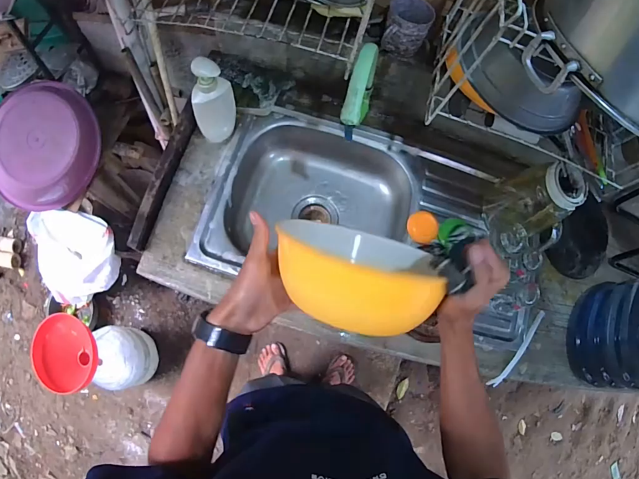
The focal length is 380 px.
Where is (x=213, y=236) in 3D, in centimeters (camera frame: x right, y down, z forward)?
(-21.6, -0.6, 75.9)

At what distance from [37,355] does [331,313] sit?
105.9cm

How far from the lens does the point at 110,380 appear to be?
3.739ft

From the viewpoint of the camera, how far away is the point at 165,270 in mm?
736

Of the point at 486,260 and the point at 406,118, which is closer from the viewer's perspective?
the point at 486,260

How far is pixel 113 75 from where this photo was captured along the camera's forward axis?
1093 millimetres

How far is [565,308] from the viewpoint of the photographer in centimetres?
78.0

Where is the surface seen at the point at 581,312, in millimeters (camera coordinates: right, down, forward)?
(615, 181, 734)

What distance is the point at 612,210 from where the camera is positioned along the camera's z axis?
84.3cm

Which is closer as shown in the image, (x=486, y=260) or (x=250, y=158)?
(x=486, y=260)

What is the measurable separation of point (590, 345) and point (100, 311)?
5.866ft

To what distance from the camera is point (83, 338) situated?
3.346 ft

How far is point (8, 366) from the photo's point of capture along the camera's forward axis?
4.651ft

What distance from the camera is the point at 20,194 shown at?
0.850m

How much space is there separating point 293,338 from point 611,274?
3.555 feet

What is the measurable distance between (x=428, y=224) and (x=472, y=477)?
510mm

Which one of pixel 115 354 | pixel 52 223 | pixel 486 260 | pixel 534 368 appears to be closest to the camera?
pixel 486 260

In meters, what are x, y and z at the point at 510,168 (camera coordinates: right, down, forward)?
(0.473, -0.171, 0.854)

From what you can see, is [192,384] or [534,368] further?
[534,368]

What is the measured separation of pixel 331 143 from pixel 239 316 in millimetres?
632

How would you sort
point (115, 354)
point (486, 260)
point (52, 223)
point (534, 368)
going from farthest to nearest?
point (115, 354) > point (52, 223) > point (534, 368) > point (486, 260)

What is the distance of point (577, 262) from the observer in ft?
2.423

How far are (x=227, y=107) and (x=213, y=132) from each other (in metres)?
0.082
